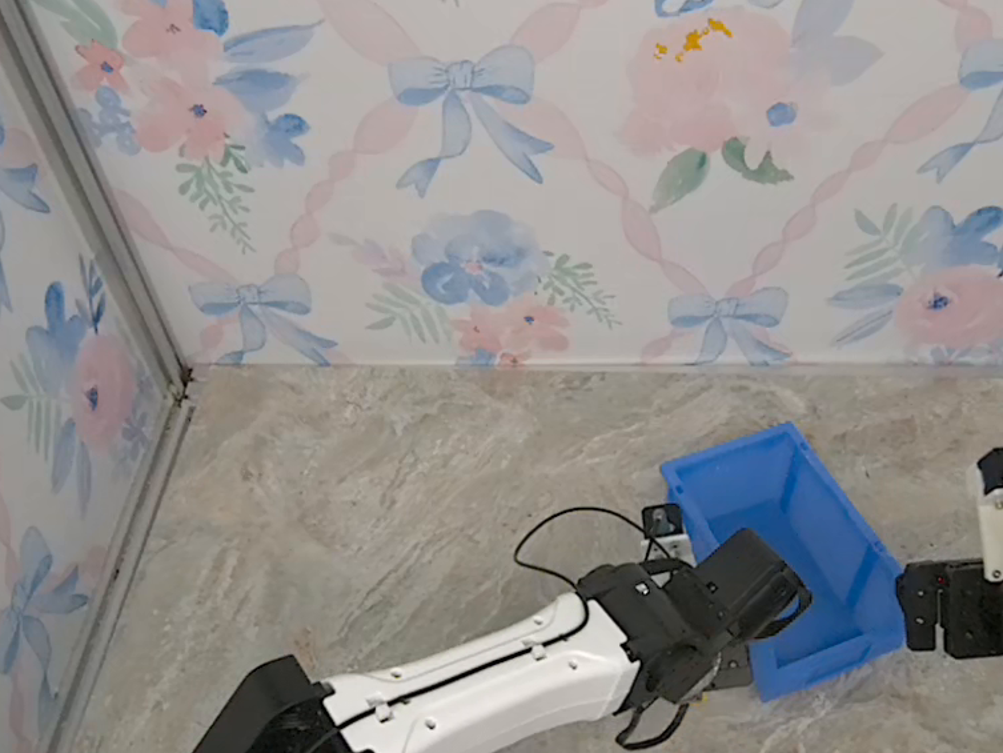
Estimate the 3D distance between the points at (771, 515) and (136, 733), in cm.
67.2
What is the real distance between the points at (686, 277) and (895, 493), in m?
0.344
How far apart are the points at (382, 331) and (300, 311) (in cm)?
9.9
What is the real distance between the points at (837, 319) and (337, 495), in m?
0.626
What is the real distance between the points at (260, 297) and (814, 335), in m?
0.670
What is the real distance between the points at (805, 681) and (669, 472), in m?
0.239
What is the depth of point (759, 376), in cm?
122.4
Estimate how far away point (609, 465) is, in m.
1.139
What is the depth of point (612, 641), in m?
0.573
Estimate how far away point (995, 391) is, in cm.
121.1
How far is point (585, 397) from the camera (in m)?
1.200
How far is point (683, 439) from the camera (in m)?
1.166
